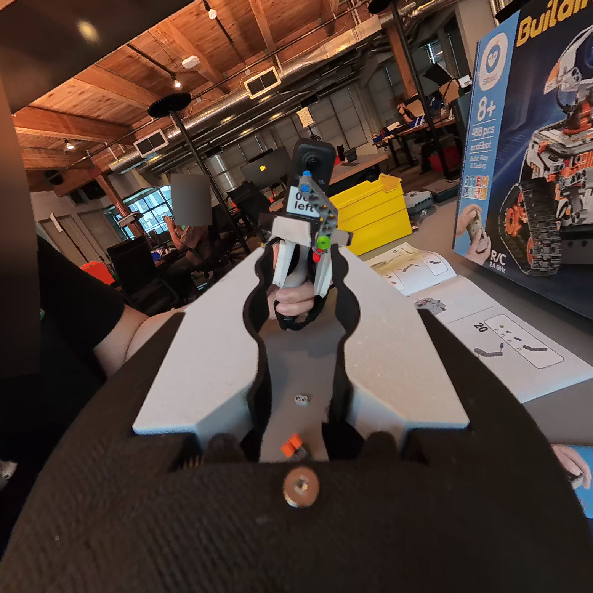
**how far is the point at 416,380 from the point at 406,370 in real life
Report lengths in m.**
0.003 meters

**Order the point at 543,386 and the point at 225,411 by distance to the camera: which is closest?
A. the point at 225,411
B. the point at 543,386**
A.

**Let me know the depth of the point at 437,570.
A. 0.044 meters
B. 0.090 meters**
A.

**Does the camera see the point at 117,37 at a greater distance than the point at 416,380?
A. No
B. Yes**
B.

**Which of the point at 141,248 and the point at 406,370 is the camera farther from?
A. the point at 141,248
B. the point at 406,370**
A.

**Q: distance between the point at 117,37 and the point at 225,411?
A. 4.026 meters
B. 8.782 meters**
A.

